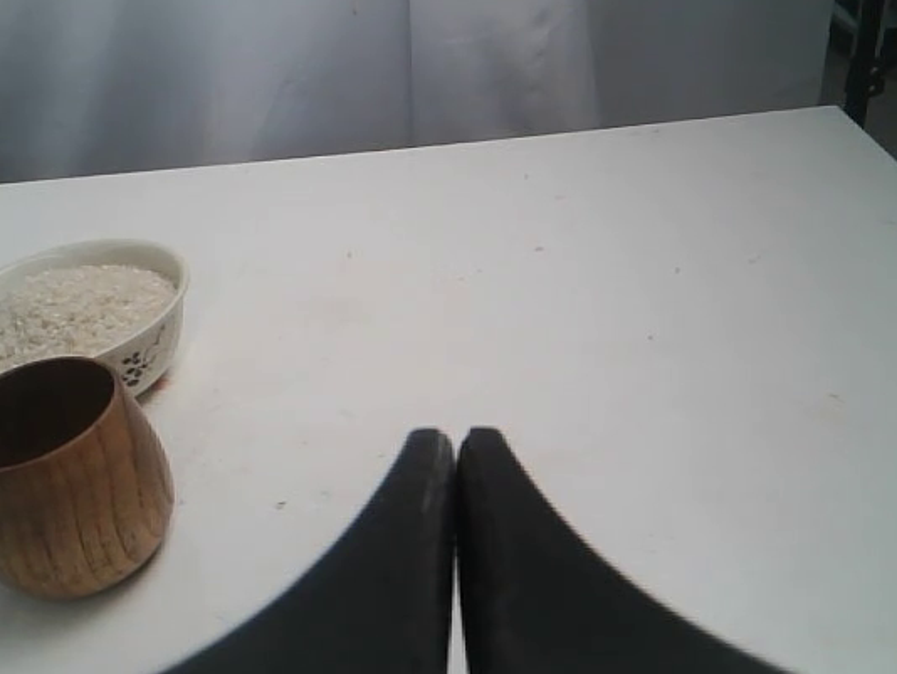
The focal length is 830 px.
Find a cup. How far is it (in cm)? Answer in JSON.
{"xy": [54, 476], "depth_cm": 29.1}
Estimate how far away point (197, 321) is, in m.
0.49
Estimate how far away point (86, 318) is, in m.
0.41
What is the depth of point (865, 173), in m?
0.57
